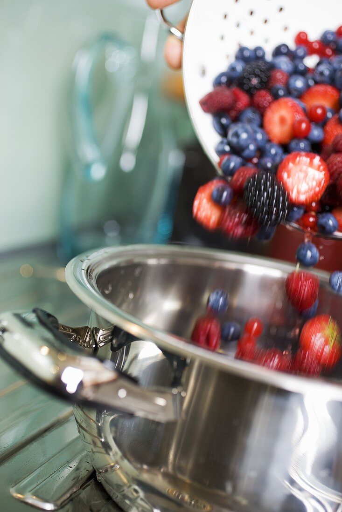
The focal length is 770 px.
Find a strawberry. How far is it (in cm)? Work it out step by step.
Location: (322, 340)
Edge pixels: (314, 316), (331, 367)
Size in the image = √((331 - 314)² + (367 - 316)²) = 54 px
True size ≈ 2.8 cm
Distance = focal length · true size / size in the image = 770 · 2.8 / 54 = 39.9 cm
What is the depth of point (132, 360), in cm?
30.6
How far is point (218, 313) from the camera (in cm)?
42.4
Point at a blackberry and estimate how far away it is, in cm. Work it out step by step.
Location: (266, 199)
Edge pixels: (256, 174), (276, 225)
Size in the image = √((276 - 256)² + (225 - 174)²) = 55 px
True size ≈ 2.6 cm
Distance = focal length · true size / size in the image = 770 · 2.6 / 55 = 36.4 cm
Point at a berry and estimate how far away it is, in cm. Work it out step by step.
Location: (303, 177)
Edge pixels: (293, 153), (313, 200)
Size in the image = √((313 - 293)² + (200 - 153)²) = 51 px
True size ≈ 2.6 cm
Distance = focal length · true size / size in the image = 770 · 2.6 / 51 = 39.3 cm
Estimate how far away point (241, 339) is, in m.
0.42
